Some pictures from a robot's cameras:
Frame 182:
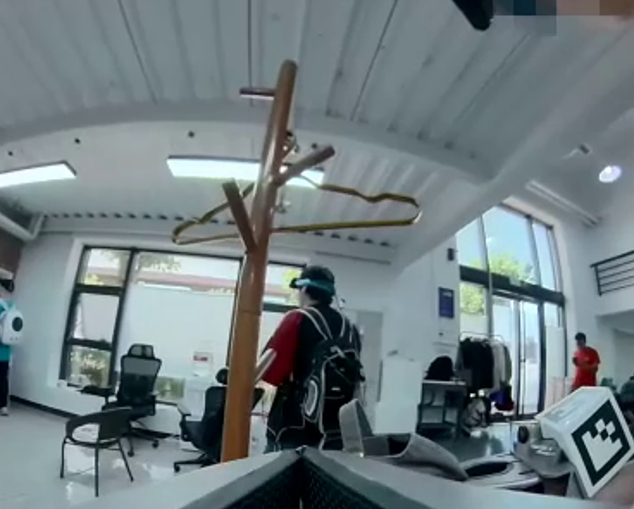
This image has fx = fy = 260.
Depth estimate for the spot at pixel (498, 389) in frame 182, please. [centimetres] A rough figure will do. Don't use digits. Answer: Three hundred twenty-four centimetres.
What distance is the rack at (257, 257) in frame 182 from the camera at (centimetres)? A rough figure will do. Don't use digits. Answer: Thirty-two centimetres.
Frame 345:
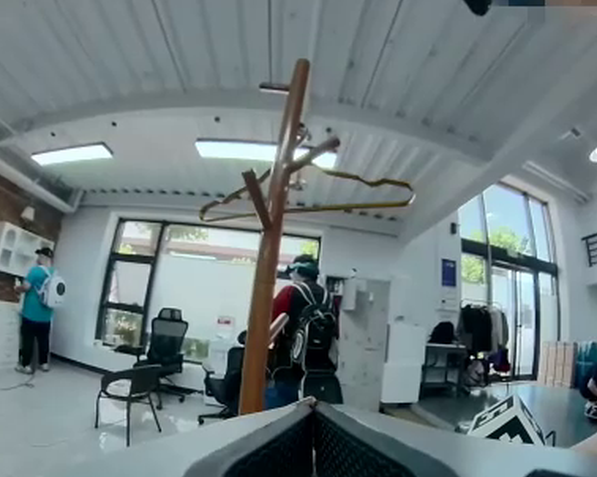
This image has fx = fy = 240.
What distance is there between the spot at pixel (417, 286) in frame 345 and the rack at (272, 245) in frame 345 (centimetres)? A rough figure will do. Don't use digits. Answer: Three hundred seventy-three centimetres.
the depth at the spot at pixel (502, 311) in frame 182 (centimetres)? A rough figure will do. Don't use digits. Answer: Four hundred thirty-nine centimetres.
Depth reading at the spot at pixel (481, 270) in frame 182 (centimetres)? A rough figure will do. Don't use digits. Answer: Four hundred forty-four centimetres.
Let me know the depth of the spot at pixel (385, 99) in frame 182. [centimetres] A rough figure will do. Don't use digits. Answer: One hundred seventy-seven centimetres.
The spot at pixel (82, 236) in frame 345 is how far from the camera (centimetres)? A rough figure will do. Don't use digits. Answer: Three hundred thirty-four centimetres.
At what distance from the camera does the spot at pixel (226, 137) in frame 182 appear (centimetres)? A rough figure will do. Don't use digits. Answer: Two hundred twelve centimetres.
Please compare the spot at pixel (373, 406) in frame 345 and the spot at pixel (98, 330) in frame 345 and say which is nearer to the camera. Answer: The spot at pixel (373, 406) in frame 345.
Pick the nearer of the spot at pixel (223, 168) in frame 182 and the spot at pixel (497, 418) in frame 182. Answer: The spot at pixel (223, 168) in frame 182.
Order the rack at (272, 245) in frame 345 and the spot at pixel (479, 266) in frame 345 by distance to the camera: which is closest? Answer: The rack at (272, 245) in frame 345.
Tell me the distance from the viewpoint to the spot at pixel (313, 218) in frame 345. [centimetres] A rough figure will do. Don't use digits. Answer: Three hundred sixty-three centimetres.
